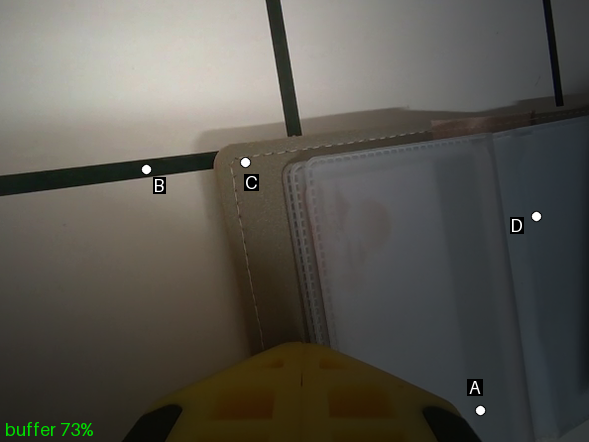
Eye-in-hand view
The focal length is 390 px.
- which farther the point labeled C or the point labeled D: the point labeled D
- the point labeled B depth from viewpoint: 8.6 centimetres
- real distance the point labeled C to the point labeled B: 2.2 centimetres
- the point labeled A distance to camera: 11.3 centimetres
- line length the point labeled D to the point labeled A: 6.1 centimetres
